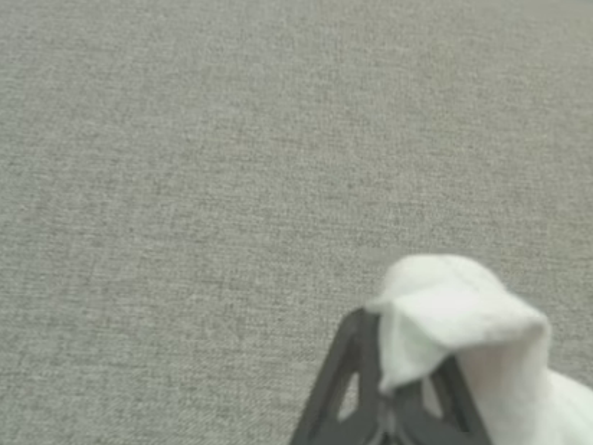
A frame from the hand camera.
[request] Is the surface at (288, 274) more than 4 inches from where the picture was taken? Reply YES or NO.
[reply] YES
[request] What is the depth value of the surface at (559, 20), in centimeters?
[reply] 36.4 centimeters, roughly.
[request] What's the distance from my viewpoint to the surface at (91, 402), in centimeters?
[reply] It's 17.0 centimeters away.
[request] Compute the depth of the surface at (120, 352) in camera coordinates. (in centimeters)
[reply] I'd estimate 18.0 centimeters.
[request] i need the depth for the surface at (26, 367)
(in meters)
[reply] It's about 0.176 meters away.
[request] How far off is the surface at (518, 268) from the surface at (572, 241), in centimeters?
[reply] Best guess: 2.6 centimeters.
